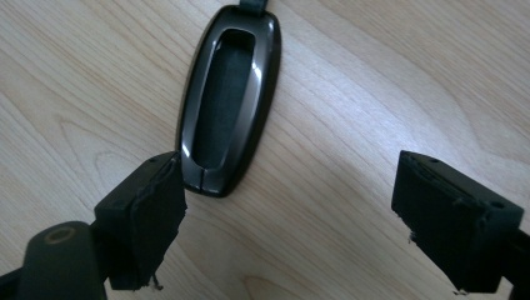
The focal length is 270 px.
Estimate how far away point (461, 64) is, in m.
0.128
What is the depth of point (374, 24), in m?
0.132
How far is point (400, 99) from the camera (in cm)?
13.0
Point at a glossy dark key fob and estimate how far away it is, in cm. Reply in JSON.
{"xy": [229, 91], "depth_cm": 12.3}
